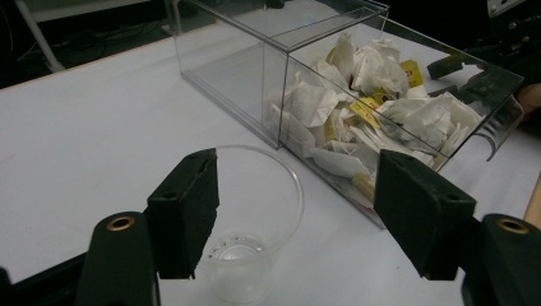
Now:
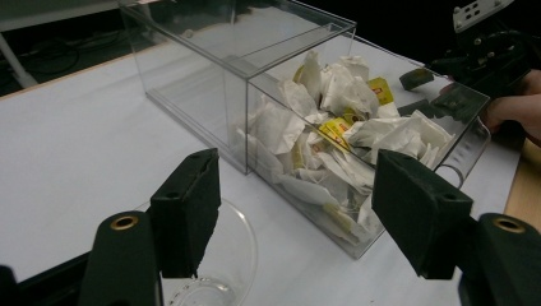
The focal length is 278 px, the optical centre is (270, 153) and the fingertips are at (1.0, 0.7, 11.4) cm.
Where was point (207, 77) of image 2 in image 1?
[242, 59]
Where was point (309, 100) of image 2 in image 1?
[341, 79]
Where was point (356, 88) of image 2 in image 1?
[388, 68]
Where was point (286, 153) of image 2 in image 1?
[319, 126]
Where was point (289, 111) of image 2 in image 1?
[322, 88]
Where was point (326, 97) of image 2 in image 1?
[357, 77]
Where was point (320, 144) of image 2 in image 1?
[351, 121]
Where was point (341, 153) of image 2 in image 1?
[372, 128]
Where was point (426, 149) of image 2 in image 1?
[456, 129]
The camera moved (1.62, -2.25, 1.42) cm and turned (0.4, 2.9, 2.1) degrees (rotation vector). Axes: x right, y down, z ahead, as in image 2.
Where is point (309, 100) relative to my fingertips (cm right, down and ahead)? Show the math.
Match in image 1: (341, 79)
Lens distortion: small
Without the rotation = (341, 79) rotated by (-0.4, -2.9, -2.1) degrees = (323, 80)
Parallax in y = 80 - 100 = -20 px
Pixels from centre = 80 - 153 = -73 px
Depth = (focal length × move down - pixels from centre × move ahead) / parallax = (278 × (-2.25) - (-73) × 1.42) / (-20) = (-625.5 - (-103.66)) / (-20) = -521.84 / (-20) = 26.1 cm
Right of the camera = (x - centre x) × depth / focal length = (309 - 270) × 26.1 / 278 = 3.7 cm
Down from the camera = (y - centre y) × depth / focal length = (100 - 153) × 26.1 / 278 = -5.0 cm
Offset = (right, down, depth) - fingertips = (3.7, -5.0, 26.1) - (1.0, 0.7, 11.4) = (2.7, -5.7, 14.7) cm
Between the fingers? no
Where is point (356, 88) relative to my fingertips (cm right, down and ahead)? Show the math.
Match in image 1: (388, 68)
Lens distortion: small
Without the rotation = (388, 68) rotated by (-0.4, -2.9, -2.1) degrees = (368, 68)
Parallax in y = 68 - 88 = -20 px
Pixels from centre = 68 - 153 = -85 px
Depth = (focal length × move down - pixels from centre × move ahead) / parallax = (278 × (-2.25) - (-85) × 1.42) / (-20) = (-625.5 - (-120.7)) / (-20) = -504.8 / (-20) = 25.2 cm
Right of the camera = (x - centre x) × depth / focal length = (356 - 270) × 25.2 / 278 = 7.8 cm
Down from the camera = (y - centre y) × depth / focal length = (88 - 153) × 25.2 / 278 = -5.9 cm
Offset = (right, down, depth) - fingertips = (7.8, -5.9, 25.2) - (1.0, 0.7, 11.4) = (6.8, -6.6, 13.8) cm
Between the fingers? no
